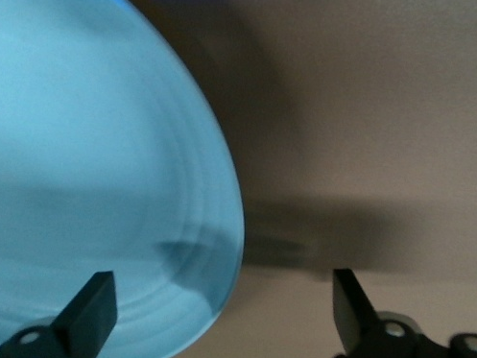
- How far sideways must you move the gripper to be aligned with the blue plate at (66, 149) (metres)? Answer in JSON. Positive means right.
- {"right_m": -0.059}
